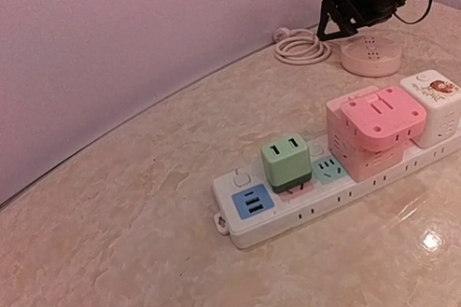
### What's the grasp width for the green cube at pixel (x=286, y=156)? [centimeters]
4.3 centimeters

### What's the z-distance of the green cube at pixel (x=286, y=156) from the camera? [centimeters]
28.7 centimeters

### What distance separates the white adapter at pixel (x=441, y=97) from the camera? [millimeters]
282 millimeters

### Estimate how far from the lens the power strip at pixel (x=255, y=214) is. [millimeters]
308 millimeters

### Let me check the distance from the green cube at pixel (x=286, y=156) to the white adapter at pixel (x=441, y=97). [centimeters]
16.4 centimeters

